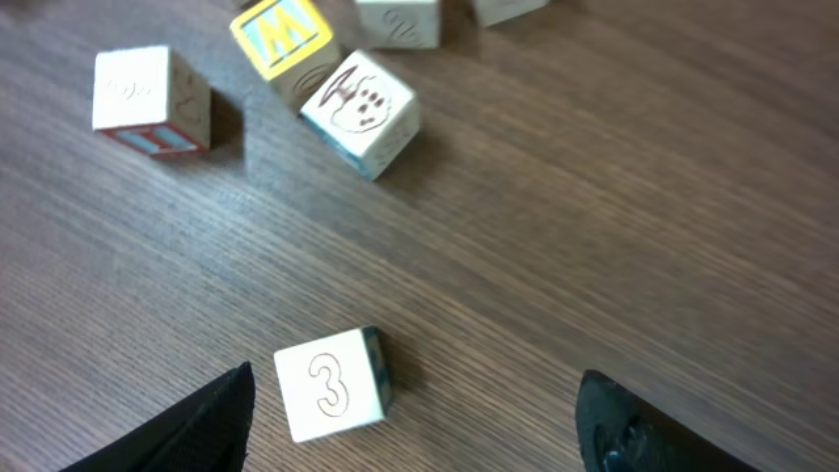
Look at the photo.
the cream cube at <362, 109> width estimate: 3.7 cm
